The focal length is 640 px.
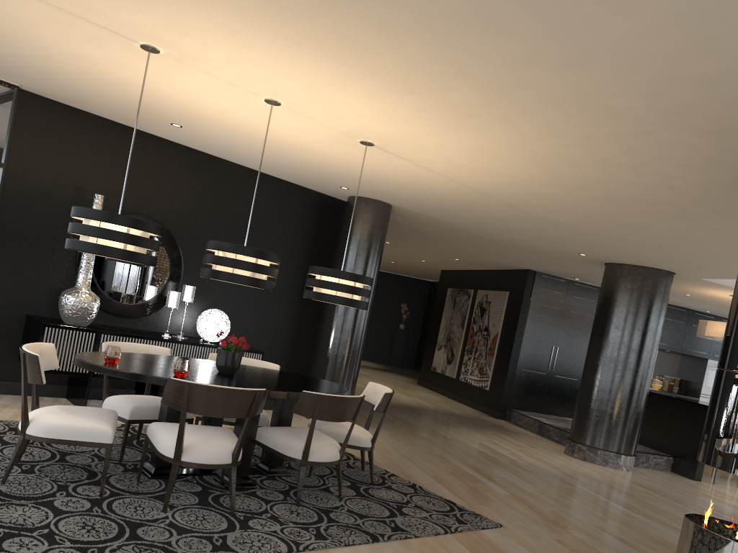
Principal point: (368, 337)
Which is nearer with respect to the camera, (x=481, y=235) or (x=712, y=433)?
(x=712, y=433)

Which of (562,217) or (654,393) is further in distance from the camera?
(654,393)

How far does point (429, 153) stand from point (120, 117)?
9.79ft

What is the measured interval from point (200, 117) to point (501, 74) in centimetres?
301

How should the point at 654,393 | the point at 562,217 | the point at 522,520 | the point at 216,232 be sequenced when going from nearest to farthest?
the point at 522,520
the point at 562,217
the point at 216,232
the point at 654,393

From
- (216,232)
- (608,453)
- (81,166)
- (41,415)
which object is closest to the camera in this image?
(41,415)

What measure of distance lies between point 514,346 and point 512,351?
0.08m

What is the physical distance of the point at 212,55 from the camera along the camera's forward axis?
3.83 metres

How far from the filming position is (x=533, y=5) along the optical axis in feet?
8.38

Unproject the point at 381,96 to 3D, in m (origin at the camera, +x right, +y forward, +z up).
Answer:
(0.08, 3.97, 1.50)

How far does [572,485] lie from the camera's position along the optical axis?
272 inches

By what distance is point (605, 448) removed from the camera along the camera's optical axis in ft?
28.1

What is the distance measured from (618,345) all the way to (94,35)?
281 inches

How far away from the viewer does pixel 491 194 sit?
19.9 ft

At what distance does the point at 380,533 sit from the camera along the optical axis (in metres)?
4.11

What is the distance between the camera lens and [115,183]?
623 centimetres

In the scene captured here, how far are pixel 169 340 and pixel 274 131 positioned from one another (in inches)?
90.0

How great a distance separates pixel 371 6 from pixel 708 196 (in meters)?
3.16

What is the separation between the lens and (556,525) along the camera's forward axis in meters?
5.17

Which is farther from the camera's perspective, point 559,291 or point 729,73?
point 559,291

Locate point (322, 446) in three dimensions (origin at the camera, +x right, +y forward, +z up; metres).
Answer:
(-0.33, 4.49, -0.77)

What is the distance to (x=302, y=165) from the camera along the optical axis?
6.44 m

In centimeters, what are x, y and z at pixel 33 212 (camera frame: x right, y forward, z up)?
(-306, 581, 114)
